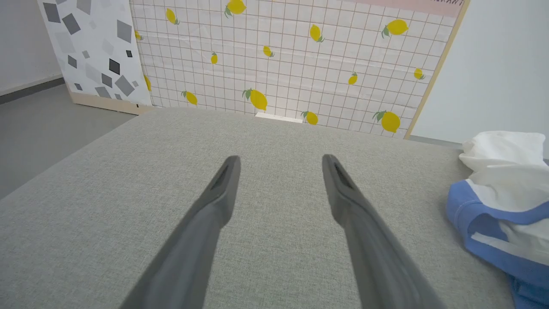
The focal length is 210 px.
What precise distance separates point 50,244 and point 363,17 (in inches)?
38.17

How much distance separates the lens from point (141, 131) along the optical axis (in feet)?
1.331

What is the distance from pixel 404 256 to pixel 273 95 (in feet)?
3.123

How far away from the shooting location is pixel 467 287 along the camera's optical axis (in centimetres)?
19.1

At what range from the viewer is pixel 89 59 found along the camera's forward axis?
1056mm

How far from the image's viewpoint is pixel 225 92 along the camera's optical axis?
102.0cm

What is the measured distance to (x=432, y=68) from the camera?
0.785m

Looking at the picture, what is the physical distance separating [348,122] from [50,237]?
0.979 m

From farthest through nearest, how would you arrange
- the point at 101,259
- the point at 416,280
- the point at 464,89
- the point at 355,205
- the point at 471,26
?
the point at 464,89 → the point at 471,26 → the point at 101,259 → the point at 355,205 → the point at 416,280

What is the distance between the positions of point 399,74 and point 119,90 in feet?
4.475

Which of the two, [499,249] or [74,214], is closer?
[499,249]

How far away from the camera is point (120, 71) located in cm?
106.2

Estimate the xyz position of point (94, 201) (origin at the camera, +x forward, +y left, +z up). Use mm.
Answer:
(258, 221, -68)

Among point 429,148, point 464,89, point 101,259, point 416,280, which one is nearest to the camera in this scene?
point 416,280

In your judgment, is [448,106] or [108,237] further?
[448,106]

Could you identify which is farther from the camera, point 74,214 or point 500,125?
point 500,125

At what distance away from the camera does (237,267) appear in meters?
0.201

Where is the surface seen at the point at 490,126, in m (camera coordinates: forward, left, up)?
(1.001, -1.097, 0.101)

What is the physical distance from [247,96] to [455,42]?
3.076 feet

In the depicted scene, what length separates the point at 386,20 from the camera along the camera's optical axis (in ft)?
2.437

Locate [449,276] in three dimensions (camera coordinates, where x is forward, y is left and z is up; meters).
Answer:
(0.200, -0.179, -0.130)

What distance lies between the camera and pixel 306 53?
85.5 cm

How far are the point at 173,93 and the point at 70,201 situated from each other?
0.930m
